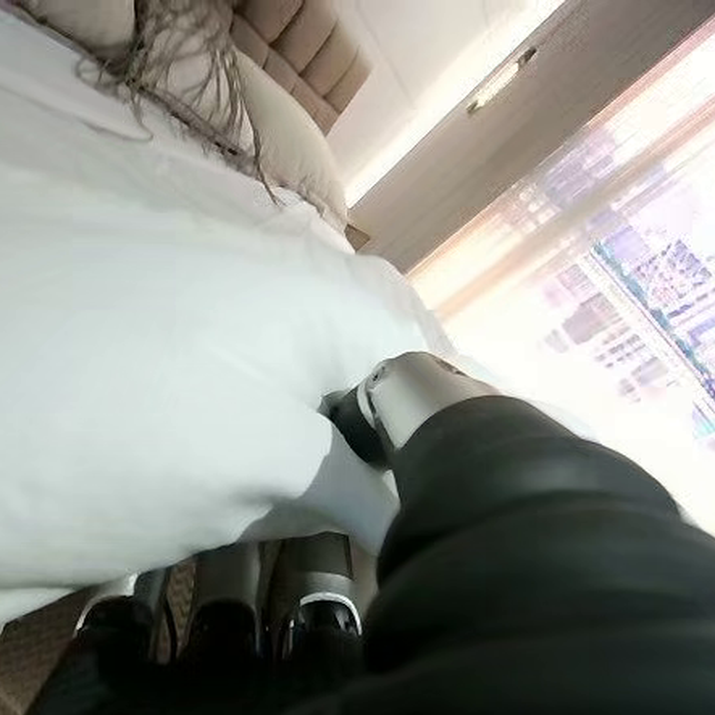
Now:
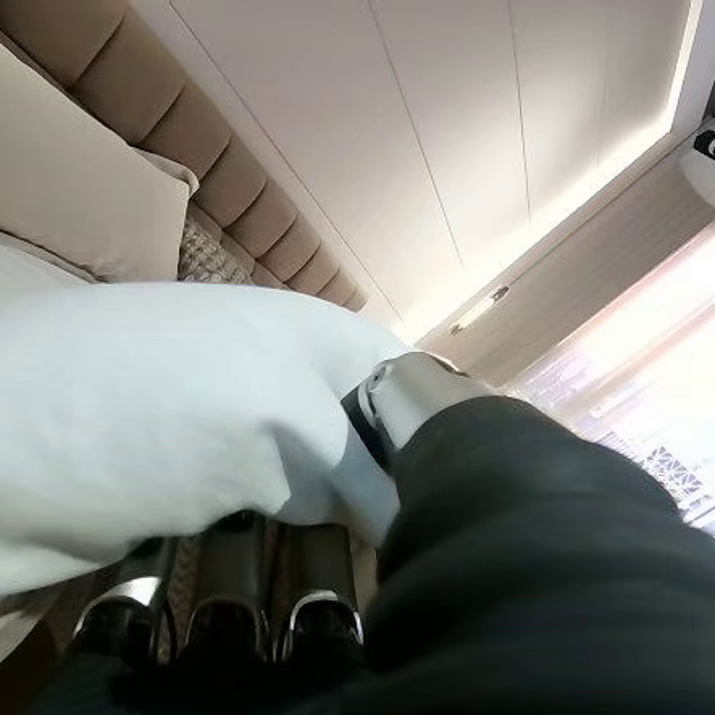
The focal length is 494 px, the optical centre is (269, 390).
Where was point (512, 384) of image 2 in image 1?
[530, 177]
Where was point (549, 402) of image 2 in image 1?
[568, 197]
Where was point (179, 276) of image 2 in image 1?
[139, 16]
